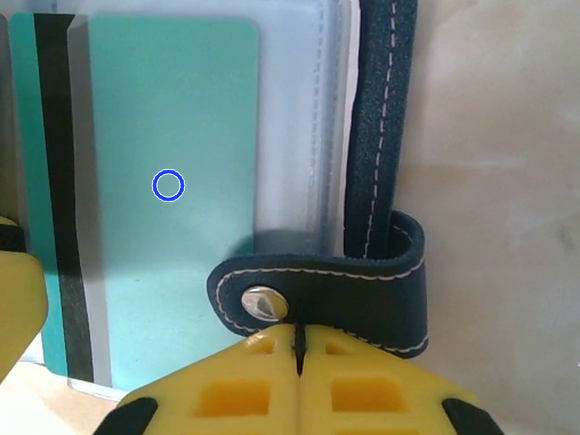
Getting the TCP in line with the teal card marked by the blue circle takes 27 mm to the left and 32 mm up.
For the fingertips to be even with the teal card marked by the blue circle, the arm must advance 12 mm.
